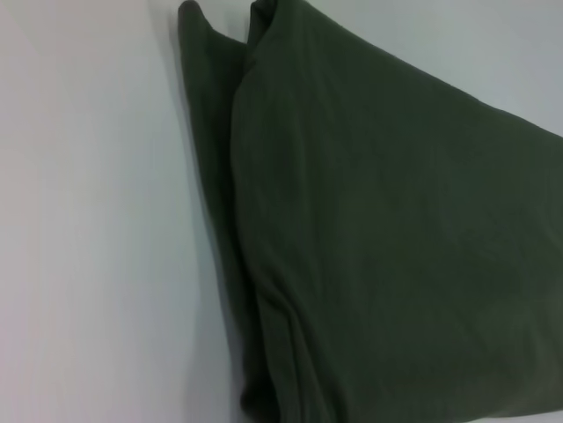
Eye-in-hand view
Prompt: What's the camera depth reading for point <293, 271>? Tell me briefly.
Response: Maybe 25.4 cm.

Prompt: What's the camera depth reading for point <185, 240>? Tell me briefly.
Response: Maybe 23.8 cm.

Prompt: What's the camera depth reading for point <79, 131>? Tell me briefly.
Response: Maybe 23.2 cm.

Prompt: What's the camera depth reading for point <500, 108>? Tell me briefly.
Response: Maybe 52.6 cm.

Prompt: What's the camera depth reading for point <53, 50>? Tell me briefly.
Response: Maybe 24.5 cm.

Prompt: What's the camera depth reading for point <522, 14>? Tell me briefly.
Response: Maybe 75.9 cm.

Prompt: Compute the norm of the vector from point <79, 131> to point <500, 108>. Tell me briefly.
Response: Straight line: 42.6 cm.

